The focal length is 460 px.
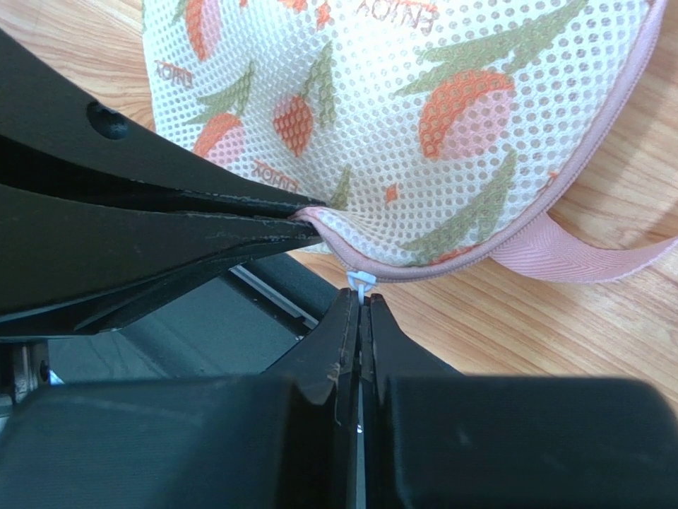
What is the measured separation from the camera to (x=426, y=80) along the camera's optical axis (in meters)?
0.125

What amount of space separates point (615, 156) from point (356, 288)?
96mm

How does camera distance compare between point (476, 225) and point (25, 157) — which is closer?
point (25, 157)

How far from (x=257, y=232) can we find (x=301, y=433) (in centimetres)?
8.7

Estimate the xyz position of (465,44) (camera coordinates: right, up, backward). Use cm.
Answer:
(3.4, 5.6, -11.9)

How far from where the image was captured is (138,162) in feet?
0.328

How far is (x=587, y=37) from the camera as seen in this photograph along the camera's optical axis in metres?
0.107

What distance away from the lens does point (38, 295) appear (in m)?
0.073

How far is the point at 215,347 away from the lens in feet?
0.744

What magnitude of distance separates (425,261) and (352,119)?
49mm

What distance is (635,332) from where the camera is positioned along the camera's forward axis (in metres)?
0.146

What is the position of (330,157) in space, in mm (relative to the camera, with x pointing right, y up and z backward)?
(-3, 31, -147)

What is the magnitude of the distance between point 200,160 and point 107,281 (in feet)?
0.139

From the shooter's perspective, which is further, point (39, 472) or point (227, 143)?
point (227, 143)

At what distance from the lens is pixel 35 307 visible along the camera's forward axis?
73mm

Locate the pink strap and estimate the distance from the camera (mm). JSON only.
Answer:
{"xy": [640, 252], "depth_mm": 144}

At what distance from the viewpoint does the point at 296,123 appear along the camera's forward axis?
0.150 m

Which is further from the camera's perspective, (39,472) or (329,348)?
(329,348)
